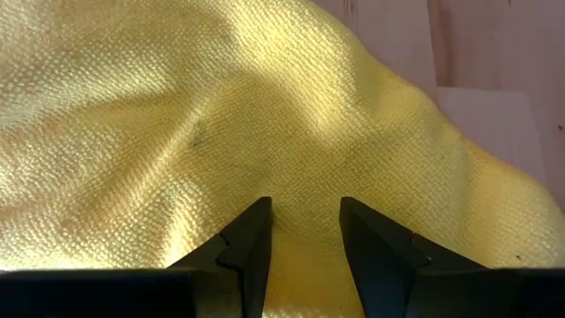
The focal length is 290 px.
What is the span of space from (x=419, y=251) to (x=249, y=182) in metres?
0.067

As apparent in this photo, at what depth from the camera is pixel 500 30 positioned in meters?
0.143

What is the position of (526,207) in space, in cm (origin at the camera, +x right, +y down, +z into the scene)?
(9.7, 1.8, 11.4)

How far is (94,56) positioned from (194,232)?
0.088 metres

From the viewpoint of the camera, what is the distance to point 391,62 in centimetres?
13.7

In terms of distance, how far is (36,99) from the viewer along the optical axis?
117mm

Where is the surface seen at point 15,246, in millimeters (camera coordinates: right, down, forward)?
(-99, 31, 104)

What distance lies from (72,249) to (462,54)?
0.189 meters

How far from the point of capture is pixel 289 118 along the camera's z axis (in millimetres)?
121

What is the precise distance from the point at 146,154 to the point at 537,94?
0.177 m

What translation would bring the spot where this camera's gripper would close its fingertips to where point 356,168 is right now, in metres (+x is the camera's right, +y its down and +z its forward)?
(0.018, -0.016, 0.005)

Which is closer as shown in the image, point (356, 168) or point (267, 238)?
point (267, 238)

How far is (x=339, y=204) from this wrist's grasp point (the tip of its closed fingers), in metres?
0.012

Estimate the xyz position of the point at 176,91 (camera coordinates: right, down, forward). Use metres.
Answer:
(-0.047, -0.030, 0.123)

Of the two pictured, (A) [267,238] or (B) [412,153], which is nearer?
(A) [267,238]

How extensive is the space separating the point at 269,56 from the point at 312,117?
3.5 centimetres

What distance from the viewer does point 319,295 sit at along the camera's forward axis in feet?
0.333

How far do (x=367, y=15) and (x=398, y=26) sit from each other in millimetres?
16

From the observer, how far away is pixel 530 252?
0.109 metres

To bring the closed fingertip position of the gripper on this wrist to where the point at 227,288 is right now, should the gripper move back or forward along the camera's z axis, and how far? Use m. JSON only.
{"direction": "back", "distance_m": 0.062}

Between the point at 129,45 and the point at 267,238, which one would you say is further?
the point at 129,45

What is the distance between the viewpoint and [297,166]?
0.116 meters

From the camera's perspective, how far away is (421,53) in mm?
139

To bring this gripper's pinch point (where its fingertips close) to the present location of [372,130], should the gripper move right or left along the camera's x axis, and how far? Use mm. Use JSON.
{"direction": "right", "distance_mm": 25}

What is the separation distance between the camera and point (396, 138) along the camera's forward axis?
11.5 centimetres
